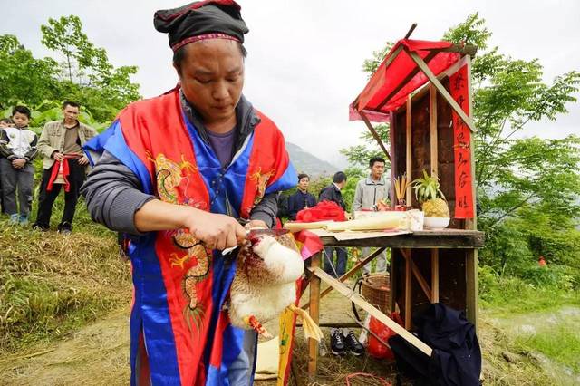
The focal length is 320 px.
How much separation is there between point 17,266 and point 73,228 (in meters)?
1.89

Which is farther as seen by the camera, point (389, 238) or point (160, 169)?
point (389, 238)

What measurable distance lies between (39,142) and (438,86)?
6064 mm

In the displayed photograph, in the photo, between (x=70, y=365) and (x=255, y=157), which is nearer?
(x=255, y=157)

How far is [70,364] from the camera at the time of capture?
3.50 meters

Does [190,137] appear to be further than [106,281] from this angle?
No

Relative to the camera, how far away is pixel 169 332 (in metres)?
1.12

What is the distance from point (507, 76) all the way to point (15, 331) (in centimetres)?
1120

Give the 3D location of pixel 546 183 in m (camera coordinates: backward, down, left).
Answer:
(-8.87, -0.27, -7.17)

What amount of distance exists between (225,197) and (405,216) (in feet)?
5.65

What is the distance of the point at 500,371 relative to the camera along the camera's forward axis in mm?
3396

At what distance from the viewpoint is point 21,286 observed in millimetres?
4242

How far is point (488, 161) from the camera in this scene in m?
9.37

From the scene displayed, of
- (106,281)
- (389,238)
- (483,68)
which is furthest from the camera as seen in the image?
(483,68)

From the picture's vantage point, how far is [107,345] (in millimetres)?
3883

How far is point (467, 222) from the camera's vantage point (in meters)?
2.88

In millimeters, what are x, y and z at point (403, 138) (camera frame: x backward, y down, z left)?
(-4359, -753, -1561)

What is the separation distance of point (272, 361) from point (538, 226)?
10.1m

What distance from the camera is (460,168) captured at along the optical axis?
2990 millimetres

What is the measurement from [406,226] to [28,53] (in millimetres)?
12232

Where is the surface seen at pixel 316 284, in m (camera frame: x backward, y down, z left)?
(-2.55, 0.74, -0.21)

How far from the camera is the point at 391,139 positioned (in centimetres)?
445

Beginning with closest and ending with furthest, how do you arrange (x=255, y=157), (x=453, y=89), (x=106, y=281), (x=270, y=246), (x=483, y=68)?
(x=270, y=246) < (x=255, y=157) < (x=453, y=89) < (x=106, y=281) < (x=483, y=68)
